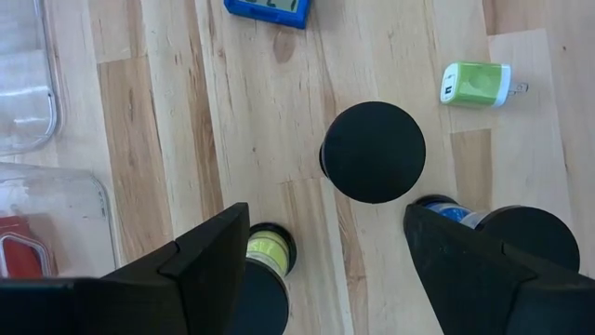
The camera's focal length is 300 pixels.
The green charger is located 16 centimeters from the end effector's fingertips.
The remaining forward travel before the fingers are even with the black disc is 3 centimeters.
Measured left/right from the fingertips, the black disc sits 2 centimeters to the right.
